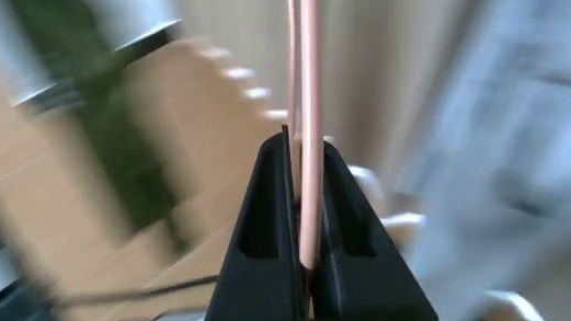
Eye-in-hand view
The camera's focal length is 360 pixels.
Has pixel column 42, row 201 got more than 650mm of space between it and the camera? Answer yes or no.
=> yes
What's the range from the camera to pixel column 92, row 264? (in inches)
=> Maybe 46.7in.
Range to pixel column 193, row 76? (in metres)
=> 1.637m or so.
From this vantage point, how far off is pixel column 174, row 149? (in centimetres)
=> Its depth is about 143.3cm.
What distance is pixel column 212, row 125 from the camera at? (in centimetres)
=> The camera is 147.8cm from pixel column 212, row 125.
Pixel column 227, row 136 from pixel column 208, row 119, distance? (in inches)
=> Best guess: 5.1in.
